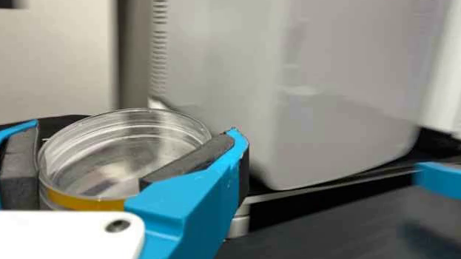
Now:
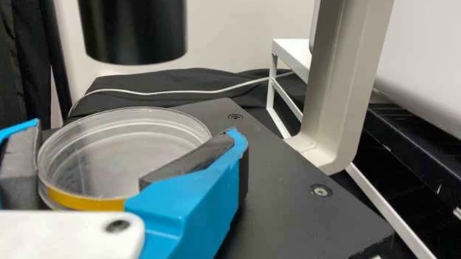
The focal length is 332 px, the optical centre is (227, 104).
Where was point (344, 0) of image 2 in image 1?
[132, 79]
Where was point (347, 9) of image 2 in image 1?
[134, 85]
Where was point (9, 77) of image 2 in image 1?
out of view
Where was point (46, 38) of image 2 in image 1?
out of view
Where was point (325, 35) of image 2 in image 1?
[126, 100]
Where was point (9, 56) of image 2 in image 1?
out of view
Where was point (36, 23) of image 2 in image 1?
out of view
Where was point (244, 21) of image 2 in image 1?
hidden
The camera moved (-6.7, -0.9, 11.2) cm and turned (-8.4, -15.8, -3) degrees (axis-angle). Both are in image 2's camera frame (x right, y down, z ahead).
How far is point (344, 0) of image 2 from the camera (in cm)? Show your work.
In image 1: (132, 79)
Lens distortion: small
With the camera's turn undone = (132, 79) rotated by (8.4, 15.8, 3) degrees = (228, 28)
Parallax in x = 228 − 344 = -116 px
Pixels from centre = 228 − 227 = 1 px
Depth = (focal length × move right − pixels from centre × move ahead) ÷ parallax = (332 × (-6.7) − 1 × 11.2) ÷ (-116) = (-2224.4 − 11.2) ÷ (-116) = -2235.6 ÷ (-116) = 19.3 cm
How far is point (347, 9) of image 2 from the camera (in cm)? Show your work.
In image 1: (134, 85)
Lens distortion: small
With the camera's turn undone = (134, 85) rotated by (8.4, 15.8, 3) degrees = (229, 34)
Parallax in x = 229 − 347 = -118 px
Pixels from centre = 229 − 227 = 2 px
Depth = (focal length × move right − pixels from centre × move ahead) ÷ parallax = (332 × (-6.7) − 2 × 11.2) ÷ (-118) = (-2224.4 − 22.4) ÷ (-118) = -2246.8 ÷ (-118) = 19.0 cm
